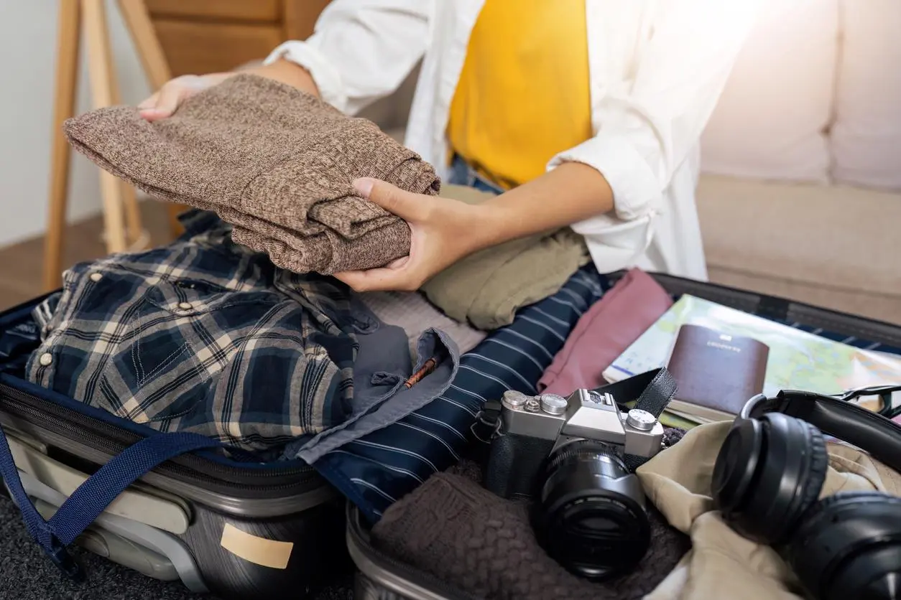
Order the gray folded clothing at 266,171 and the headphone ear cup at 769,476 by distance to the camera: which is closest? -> headphone ear cup
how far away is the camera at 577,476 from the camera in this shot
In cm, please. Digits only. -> 56.5
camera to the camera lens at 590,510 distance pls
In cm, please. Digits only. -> 55.0
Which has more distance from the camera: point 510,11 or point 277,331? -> point 510,11
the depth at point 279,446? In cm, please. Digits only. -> 67.2
